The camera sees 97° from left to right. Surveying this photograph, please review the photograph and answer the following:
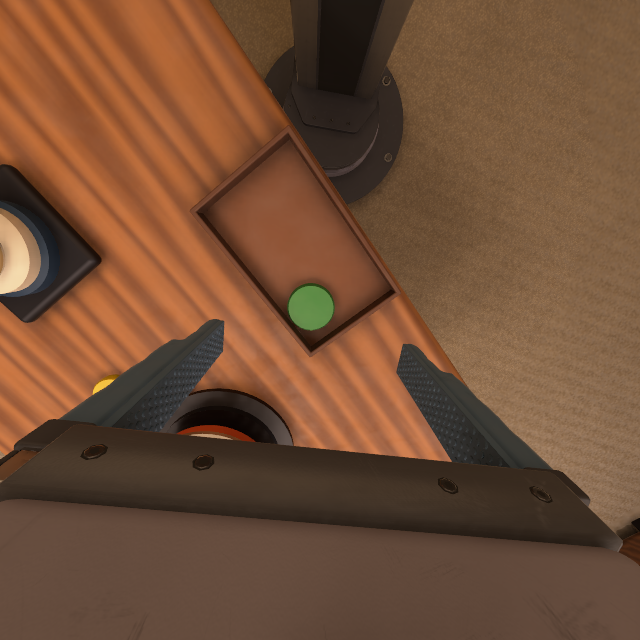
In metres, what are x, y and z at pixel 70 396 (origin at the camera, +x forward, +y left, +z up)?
(0.394, 0.347, -0.106)

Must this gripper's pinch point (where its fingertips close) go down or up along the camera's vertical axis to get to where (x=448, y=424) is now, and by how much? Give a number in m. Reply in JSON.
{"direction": "down", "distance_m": 0.029}

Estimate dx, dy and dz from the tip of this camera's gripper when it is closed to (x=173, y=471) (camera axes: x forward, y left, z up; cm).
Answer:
(-14.6, 2.7, -1.3)

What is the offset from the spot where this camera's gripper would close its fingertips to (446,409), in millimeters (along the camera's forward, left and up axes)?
(-69, -67, -24)

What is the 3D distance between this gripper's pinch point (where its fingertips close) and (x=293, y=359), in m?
0.187

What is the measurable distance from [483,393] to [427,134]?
1067 millimetres

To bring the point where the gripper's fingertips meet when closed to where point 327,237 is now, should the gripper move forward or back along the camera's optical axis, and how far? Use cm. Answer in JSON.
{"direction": "forward", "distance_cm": 13.4}

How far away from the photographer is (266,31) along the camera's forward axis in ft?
2.893

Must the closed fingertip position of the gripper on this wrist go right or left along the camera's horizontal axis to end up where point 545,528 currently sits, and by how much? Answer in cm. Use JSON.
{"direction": "right", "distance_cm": 5.4}

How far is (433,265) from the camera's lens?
43.16 inches

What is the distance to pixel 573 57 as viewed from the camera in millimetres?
923

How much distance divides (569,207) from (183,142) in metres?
1.325

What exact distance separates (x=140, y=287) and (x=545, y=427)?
1.686 metres

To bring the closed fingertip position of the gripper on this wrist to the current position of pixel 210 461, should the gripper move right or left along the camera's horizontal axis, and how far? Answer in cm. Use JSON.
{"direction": "left", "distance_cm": 2.0}

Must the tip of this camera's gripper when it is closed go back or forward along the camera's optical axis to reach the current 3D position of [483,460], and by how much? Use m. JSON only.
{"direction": "back", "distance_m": 0.099}

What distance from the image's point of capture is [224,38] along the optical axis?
290 mm

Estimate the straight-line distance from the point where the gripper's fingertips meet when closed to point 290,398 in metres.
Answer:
0.221

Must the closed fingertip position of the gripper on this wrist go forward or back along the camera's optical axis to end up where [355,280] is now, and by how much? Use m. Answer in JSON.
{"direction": "forward", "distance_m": 0.149}

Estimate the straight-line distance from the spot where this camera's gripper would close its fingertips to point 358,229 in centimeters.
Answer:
17.3

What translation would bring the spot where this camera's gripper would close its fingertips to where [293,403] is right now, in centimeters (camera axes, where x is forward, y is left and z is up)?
(20.0, 3.3, -10.0)
